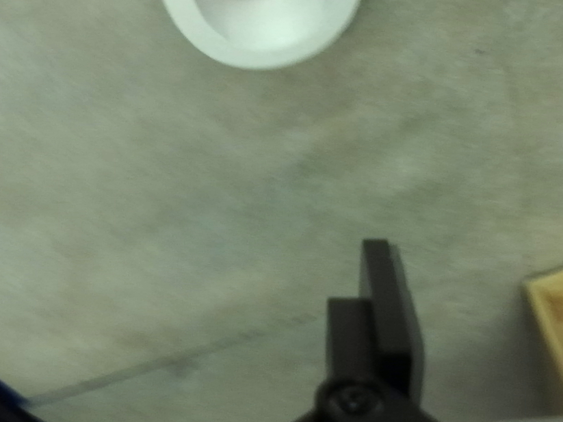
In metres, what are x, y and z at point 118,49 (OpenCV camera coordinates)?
(-0.061, -0.060, 0.275)

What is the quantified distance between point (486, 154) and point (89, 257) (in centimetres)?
19.3

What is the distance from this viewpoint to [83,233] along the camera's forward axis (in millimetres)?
341

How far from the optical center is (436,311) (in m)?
0.421

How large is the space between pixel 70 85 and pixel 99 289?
12.4cm

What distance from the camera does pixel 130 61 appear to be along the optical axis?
28.0 centimetres

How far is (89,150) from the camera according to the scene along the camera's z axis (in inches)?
12.10

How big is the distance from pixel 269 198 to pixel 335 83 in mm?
67

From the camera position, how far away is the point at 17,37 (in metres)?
0.267

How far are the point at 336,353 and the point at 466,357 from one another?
0.365m

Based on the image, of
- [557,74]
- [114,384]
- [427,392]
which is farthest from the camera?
[427,392]

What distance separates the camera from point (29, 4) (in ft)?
0.850

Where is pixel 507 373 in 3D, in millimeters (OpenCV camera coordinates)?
(151, 108, 483)

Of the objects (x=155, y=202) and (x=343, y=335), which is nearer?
(x=343, y=335)

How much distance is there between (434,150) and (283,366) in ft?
0.586

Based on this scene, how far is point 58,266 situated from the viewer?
355 millimetres

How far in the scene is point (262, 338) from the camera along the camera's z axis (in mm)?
420

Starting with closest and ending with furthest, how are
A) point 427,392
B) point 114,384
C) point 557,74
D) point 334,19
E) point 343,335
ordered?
point 343,335 < point 334,19 < point 557,74 < point 114,384 < point 427,392

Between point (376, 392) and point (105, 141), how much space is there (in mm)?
223

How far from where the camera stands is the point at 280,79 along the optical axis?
294 millimetres

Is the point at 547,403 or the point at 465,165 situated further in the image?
the point at 547,403

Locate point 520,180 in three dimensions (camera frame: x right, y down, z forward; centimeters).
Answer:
(11.5, -1.5, 35.1)

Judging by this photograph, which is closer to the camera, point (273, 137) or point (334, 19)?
point (334, 19)
